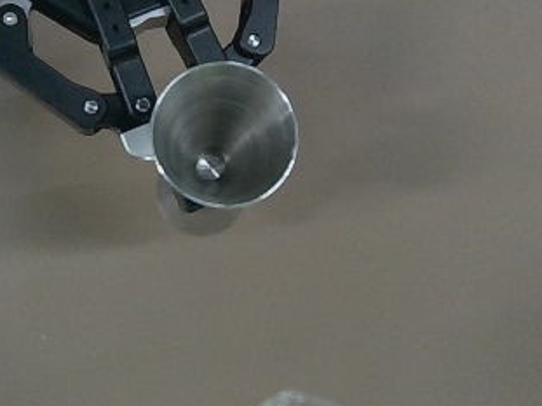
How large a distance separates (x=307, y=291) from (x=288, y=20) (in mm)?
184

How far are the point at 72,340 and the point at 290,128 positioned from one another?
238 millimetres

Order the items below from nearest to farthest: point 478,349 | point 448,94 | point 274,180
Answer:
1. point 274,180
2. point 478,349
3. point 448,94

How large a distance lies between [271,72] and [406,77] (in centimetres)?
8.5

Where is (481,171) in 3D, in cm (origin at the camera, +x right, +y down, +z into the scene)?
(12.1, -1.8, 46.9)

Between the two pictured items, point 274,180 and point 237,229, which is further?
point 237,229

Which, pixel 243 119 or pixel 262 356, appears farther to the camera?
pixel 262 356

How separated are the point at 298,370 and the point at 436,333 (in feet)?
0.246

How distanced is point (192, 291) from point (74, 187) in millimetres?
101

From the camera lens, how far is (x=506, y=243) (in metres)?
0.452

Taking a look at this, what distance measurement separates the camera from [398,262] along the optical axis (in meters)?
0.453

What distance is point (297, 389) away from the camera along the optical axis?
0.430 meters

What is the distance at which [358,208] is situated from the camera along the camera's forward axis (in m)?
0.467

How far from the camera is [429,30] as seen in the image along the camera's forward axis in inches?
20.08

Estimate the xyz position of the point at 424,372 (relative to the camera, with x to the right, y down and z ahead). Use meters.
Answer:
(0.079, 0.087, 0.429)

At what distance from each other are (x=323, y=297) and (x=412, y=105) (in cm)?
13.1

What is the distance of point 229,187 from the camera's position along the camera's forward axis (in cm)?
29.8

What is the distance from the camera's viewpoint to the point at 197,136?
0.976 feet

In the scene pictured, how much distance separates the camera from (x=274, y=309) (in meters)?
0.448

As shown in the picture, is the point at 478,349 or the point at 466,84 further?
the point at 466,84

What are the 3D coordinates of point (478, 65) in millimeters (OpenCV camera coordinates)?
(127, -85, 497)

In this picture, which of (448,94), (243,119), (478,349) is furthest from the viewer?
(448,94)

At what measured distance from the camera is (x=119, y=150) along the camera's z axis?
495 mm
